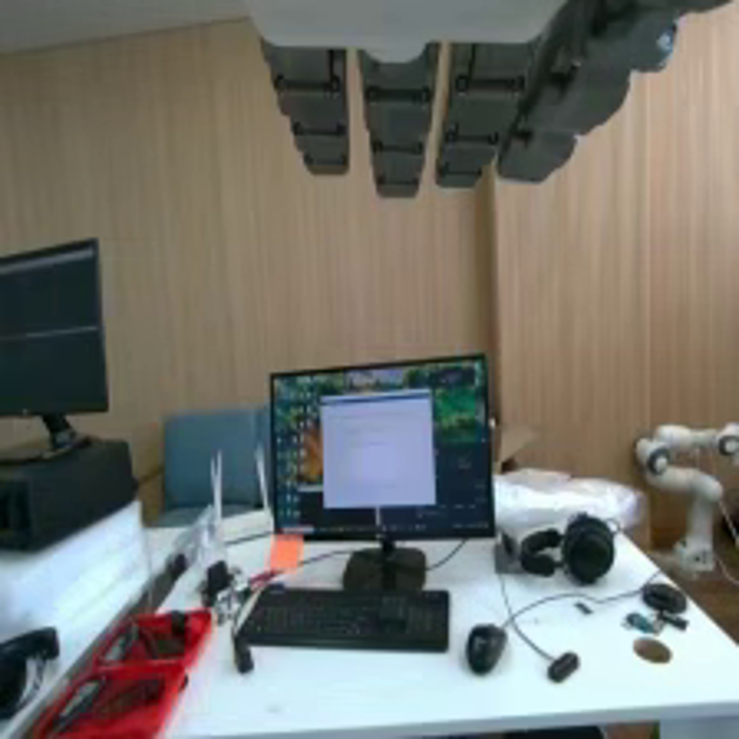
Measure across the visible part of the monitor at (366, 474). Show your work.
Real span ~ 52.7 cm
Opposite edges: (276, 479), (490, 468)
Span in the image = sqrt((490 - 276)**2 + (479 - 468)**2) = 214 px
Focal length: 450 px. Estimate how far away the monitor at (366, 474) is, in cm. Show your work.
Depth = focal length * real span / span in the image = 450 * 52.7 / 214 = 110.8 cm
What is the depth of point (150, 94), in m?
2.779
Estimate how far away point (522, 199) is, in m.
2.491
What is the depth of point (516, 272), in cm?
251.5
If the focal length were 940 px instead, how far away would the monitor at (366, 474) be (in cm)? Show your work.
Depth = focal length * real span / span in the image = 940 * 52.7 / 214 = 231.5 cm
